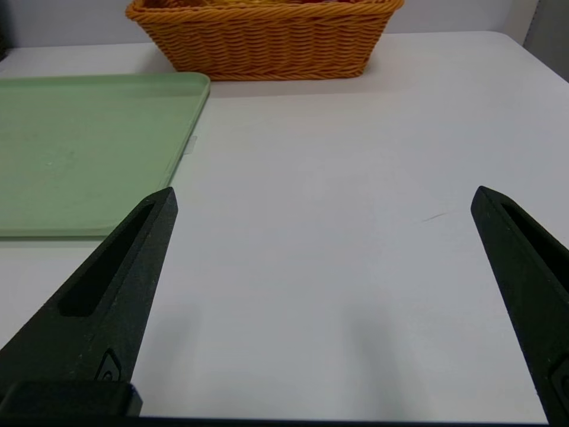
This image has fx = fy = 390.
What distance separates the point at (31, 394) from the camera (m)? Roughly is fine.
About 0.06 metres.
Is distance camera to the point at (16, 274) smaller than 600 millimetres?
Yes.
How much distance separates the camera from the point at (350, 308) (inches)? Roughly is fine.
About 8 inches.
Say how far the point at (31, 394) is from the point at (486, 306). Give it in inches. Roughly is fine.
About 8 inches.
